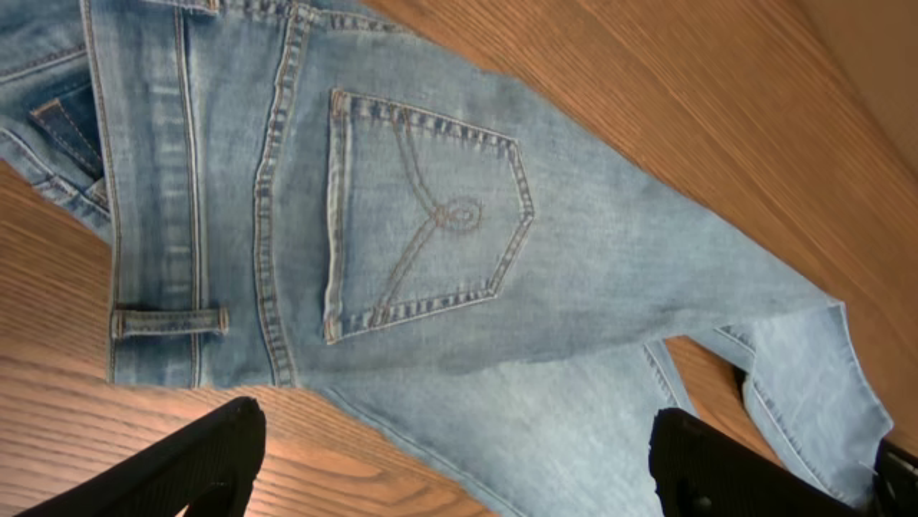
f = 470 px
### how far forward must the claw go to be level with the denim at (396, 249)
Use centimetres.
21.4

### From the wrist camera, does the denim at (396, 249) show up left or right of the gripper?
left

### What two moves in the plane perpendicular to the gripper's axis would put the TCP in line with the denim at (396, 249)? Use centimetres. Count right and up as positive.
-4.3, -6.0

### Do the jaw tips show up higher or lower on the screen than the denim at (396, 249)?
lower

